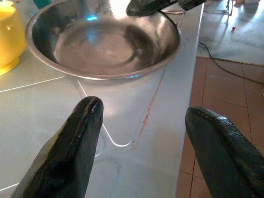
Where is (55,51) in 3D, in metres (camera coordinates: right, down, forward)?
(-0.099, -0.059, 0.215)

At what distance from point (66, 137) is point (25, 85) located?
0.541 ft

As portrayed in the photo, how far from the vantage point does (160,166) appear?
0.380 ft

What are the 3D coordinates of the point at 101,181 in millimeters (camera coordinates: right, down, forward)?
(-21, 56, 111)

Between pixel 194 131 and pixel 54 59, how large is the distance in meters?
0.184

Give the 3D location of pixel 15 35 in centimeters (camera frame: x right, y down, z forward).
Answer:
(-13.0, -6.9, 18.7)

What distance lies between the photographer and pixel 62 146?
6.0 cm

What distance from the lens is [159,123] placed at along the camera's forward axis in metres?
0.143

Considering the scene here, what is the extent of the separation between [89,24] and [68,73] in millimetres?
122

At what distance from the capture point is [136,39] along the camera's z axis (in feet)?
0.815

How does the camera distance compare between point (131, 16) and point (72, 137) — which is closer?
point (72, 137)

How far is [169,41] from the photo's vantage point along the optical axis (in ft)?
0.711

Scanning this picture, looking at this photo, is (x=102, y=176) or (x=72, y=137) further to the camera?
(x=102, y=176)

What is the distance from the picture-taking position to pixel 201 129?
0.084 meters

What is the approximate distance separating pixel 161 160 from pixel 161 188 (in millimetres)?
19

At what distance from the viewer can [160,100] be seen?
0.163 meters

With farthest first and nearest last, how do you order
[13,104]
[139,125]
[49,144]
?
[13,104] → [139,125] → [49,144]

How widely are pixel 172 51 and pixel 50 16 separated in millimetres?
164

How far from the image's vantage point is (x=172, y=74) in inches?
7.55

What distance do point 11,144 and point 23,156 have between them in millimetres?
20

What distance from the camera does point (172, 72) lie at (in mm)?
195

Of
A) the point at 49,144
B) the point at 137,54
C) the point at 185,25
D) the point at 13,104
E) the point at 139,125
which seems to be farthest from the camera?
the point at 185,25

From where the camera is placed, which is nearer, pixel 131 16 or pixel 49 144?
pixel 49 144
